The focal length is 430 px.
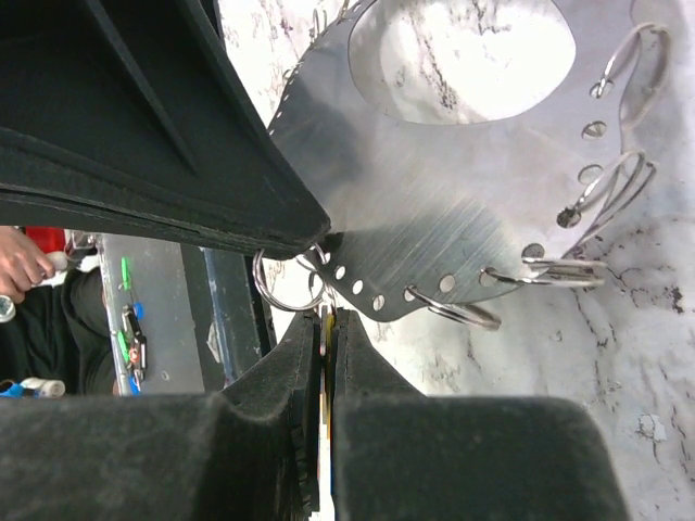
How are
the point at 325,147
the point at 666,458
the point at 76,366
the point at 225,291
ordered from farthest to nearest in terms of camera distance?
the point at 76,366 → the point at 225,291 → the point at 325,147 → the point at 666,458

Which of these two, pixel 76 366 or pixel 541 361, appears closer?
pixel 541 361

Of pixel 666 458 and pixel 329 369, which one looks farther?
pixel 666 458

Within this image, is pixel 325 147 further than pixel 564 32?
Yes

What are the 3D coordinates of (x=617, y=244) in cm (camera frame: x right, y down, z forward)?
(7.8, -0.6, 12.4)

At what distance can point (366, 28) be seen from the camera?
193mm

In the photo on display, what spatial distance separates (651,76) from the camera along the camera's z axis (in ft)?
0.37

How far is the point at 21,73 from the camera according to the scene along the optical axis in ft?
0.29

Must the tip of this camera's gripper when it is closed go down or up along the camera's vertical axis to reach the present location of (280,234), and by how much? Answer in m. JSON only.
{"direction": "up", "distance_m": 0.027}

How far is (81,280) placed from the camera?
0.95m

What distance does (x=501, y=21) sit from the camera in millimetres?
144

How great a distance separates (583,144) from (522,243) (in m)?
0.03

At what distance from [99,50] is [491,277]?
111 millimetres

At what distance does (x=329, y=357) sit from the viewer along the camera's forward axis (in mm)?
99

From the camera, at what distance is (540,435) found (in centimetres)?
3.2

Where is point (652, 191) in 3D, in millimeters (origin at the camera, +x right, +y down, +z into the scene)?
(83, -20, 116)

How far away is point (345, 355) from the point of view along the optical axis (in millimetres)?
96

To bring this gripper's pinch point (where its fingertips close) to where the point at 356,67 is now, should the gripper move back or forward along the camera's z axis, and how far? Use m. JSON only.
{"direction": "forward", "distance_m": 0.051}

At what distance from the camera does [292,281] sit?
266 millimetres

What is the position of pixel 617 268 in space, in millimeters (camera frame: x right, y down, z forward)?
(79, 1, 124)

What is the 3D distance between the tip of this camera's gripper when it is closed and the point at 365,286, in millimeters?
22

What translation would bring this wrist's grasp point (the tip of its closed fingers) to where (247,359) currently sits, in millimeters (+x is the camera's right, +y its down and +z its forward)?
(-75, 56, 184)

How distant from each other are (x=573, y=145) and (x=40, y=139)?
13.1 cm

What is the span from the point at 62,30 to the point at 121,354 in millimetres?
706

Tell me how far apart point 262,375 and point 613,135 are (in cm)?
10.9

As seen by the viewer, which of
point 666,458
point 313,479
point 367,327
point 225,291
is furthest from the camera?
point 225,291

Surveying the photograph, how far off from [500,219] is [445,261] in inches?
0.77
